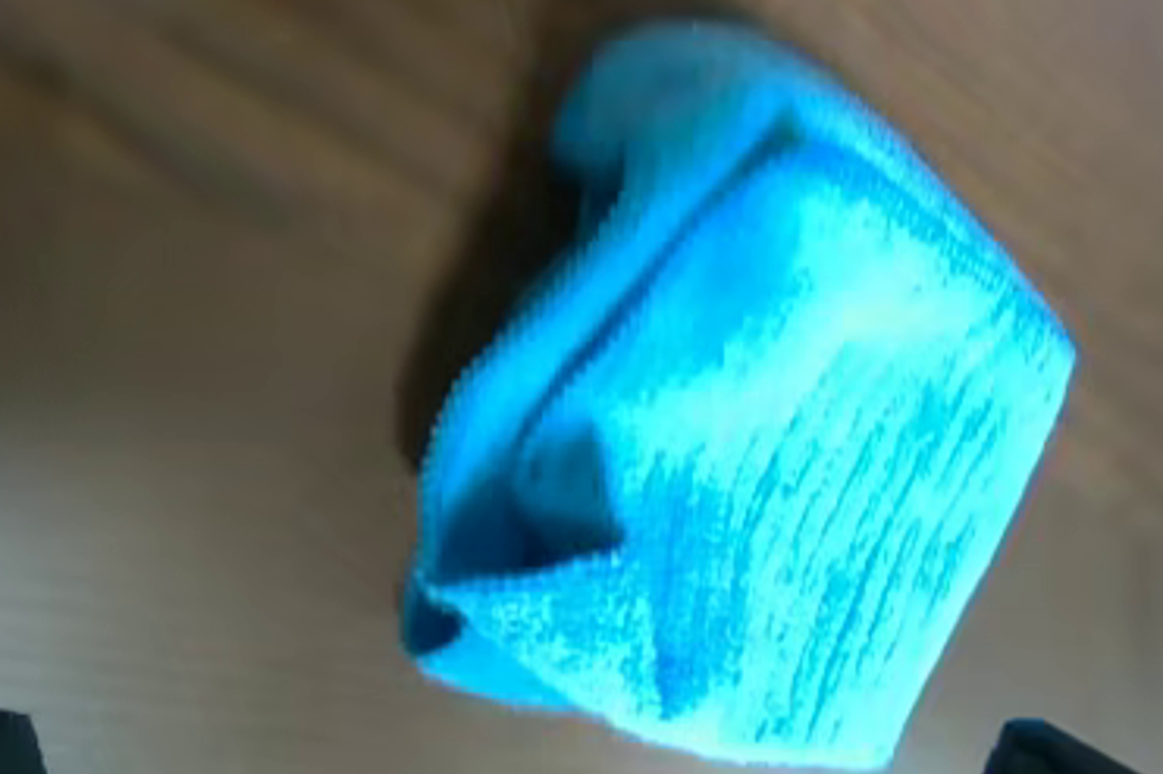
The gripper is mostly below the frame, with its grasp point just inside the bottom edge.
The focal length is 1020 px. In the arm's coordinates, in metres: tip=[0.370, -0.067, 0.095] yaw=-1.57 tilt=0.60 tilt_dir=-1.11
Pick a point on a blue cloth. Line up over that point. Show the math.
Blue cloth: at (738, 437)
Going straight down, the gripper lands at: (188, 487)
Error right in the picture ≈ 0.101 m
Error up in the picture ≈ 0.006 m
Picture right, in the arm's axes = (cos(yaw), sin(yaw)) = (cos(-1.57), sin(-1.57)) = (0.001, -1.000)
Picture up, in the arm's axes = (-sin(yaw), cos(yaw)) = (1.000, 0.001)
Move = error right × picture right + error up × picture up = 0.101 × (0.001, -1.000) + 0.006 × (1.000, 0.001) = (0.006, -0.101) m
Target = tip + move = (0.370, -0.067) + (0.006, -0.101) = (0.376, -0.168) m
Distance to move = √(0.006² + (-0.101)²) = 0.101 m
Lined up before moving (within 0.02 m)? 0.101 ≥ 0.02, so no
